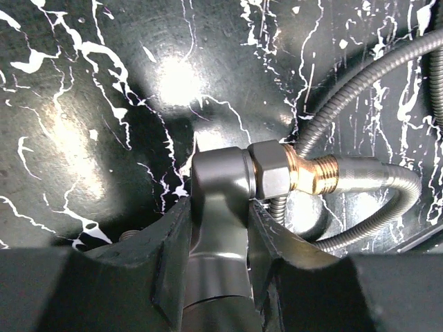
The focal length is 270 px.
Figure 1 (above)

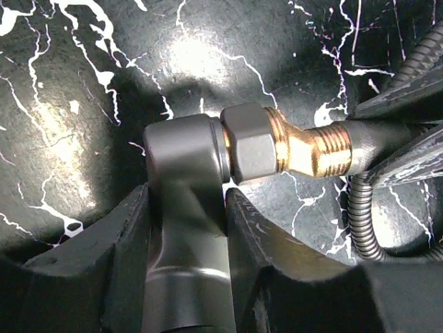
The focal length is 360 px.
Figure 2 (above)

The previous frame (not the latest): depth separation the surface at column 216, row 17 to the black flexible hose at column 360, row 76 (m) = 0.033
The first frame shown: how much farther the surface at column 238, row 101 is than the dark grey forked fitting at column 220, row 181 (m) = 0.065
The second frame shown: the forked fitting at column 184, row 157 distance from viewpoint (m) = 0.122
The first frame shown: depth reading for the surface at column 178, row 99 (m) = 0.175
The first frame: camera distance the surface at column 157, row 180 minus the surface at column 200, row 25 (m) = 0.028
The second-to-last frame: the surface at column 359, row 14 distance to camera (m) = 0.197
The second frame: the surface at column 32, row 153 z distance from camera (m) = 0.173
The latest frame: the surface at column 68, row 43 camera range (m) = 0.162
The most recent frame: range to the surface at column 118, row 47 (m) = 0.169
